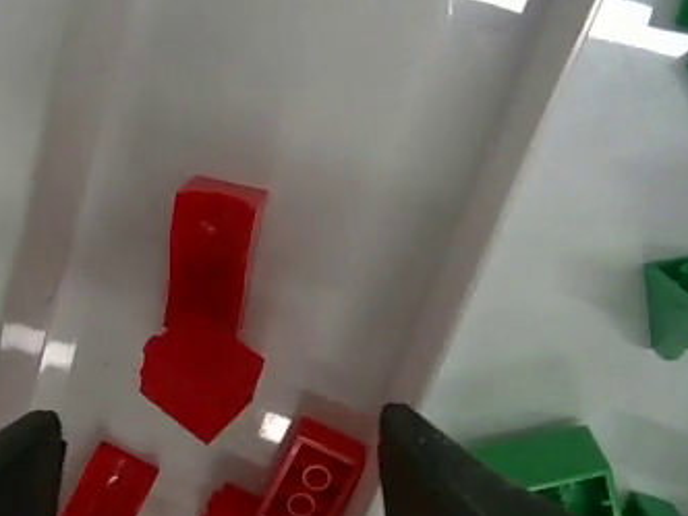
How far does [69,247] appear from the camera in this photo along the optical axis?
0.18 metres

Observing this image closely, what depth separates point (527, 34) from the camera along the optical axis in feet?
0.54

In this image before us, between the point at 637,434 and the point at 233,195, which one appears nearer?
the point at 233,195

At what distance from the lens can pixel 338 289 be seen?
180 millimetres

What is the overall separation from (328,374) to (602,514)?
63 millimetres

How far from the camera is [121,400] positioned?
0.614 ft

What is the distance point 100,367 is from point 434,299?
0.08 m

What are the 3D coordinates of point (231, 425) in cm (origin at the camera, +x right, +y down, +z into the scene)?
(-2.7, 4.0, 18.9)

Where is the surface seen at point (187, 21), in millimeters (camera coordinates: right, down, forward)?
(-32, -47, 165)

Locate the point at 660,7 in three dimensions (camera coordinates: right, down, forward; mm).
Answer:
(58, -46, 164)

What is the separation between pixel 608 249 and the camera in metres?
0.18

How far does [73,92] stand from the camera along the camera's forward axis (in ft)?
0.56

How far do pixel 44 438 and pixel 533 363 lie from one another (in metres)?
0.10

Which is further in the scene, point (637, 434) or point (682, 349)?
point (637, 434)

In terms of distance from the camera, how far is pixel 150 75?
0.17 meters

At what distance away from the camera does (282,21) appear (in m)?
0.17

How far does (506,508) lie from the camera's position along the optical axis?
94 mm

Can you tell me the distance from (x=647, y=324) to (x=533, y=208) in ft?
0.12

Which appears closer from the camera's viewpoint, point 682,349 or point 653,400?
point 682,349

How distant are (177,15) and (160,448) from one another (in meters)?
0.10
